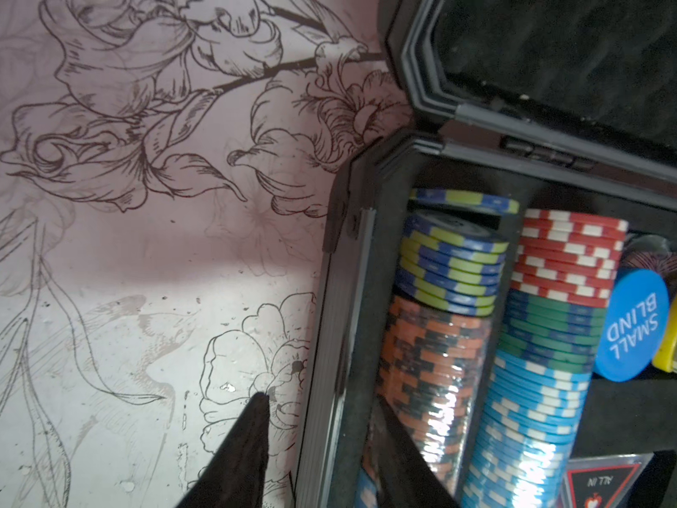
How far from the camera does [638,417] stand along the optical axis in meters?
0.162

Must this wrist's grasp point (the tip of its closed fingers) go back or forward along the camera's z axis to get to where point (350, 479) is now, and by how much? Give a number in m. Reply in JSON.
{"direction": "forward", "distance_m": 0.018}

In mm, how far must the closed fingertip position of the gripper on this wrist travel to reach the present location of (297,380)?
67

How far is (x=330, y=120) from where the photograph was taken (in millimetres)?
140

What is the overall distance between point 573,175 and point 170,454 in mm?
224

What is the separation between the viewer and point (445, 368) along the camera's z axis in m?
0.101

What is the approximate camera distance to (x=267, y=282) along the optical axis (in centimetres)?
14.4

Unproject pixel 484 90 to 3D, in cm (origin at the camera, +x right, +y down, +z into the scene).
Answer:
(5.2, -5.5, 10.4)

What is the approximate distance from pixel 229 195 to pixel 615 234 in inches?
6.20

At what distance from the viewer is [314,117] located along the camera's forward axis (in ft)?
0.450

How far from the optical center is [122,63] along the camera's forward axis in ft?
0.365

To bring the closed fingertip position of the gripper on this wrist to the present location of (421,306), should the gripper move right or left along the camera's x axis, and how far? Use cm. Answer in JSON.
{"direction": "right", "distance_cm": 3.4}

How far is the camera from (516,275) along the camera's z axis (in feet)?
0.400

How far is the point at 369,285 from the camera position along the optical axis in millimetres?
102

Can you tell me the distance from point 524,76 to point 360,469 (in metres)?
0.151

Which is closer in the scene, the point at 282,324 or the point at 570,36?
the point at 570,36

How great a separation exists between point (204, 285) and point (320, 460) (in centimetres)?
8.8

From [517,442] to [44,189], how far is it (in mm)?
221

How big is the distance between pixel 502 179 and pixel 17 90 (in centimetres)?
19.2

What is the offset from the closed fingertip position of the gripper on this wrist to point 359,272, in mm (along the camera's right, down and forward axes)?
(13, -43, 4)

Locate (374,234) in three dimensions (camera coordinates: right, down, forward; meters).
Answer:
(0.012, -0.006, 0.098)

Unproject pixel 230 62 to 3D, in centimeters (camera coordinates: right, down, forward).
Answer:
(-4.8, -8.0, 12.3)

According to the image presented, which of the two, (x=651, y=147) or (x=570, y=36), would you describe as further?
(x=651, y=147)

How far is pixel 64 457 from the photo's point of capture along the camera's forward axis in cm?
13.0
